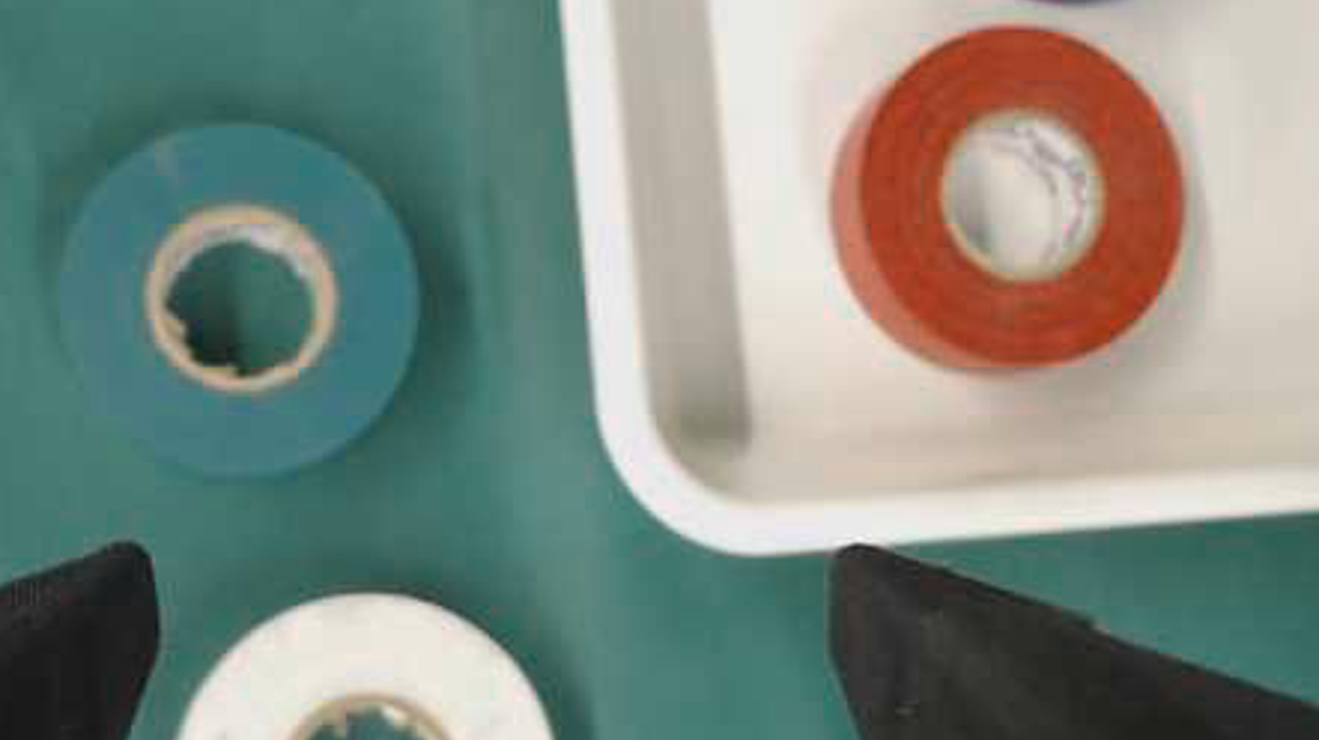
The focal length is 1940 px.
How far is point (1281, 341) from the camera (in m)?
0.434
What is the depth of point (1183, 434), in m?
0.425
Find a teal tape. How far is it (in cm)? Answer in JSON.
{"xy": [276, 189], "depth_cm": 38.5}
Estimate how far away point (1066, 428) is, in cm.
42.2
